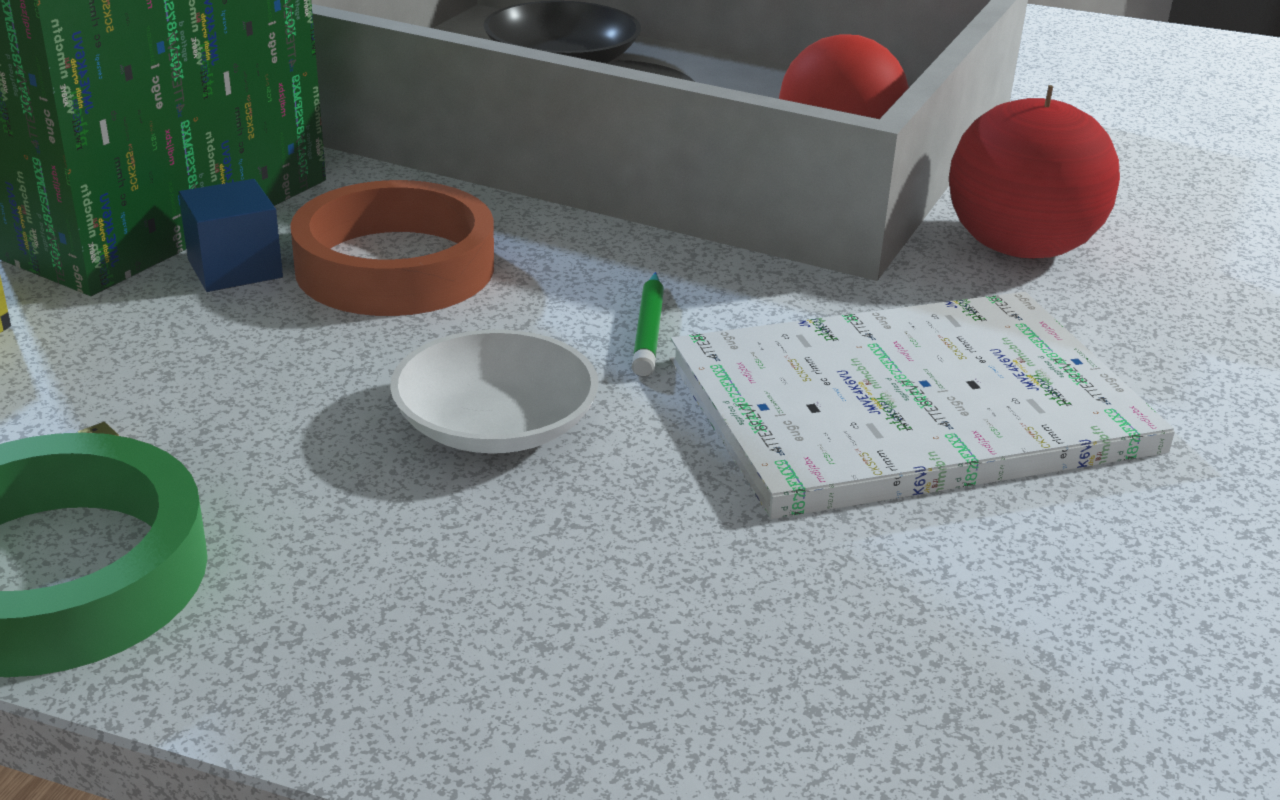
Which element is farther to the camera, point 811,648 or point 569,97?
point 569,97

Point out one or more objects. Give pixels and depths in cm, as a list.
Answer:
- book [911,402]: 61.0 cm

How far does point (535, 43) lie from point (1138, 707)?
0.613 m

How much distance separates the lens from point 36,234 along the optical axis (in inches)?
26.80

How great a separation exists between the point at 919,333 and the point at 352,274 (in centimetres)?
25.0

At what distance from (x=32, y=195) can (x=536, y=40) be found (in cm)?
37.7

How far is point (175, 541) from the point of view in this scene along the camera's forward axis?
0.497 metres

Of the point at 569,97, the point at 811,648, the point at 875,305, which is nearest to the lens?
the point at 811,648

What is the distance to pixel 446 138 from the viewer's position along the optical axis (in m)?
0.792

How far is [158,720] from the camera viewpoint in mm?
462

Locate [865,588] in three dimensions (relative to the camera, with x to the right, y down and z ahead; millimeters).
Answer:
(79, 66, 527)

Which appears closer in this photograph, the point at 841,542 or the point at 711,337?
the point at 841,542

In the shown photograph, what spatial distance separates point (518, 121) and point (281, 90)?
0.118m

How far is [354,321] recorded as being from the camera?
26.41 inches

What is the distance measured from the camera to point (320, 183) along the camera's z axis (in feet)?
2.595

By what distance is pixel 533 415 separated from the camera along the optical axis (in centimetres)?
60.5

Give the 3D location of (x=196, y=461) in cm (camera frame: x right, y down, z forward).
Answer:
(-16.9, 2.3, 57.7)

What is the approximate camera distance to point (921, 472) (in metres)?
0.570
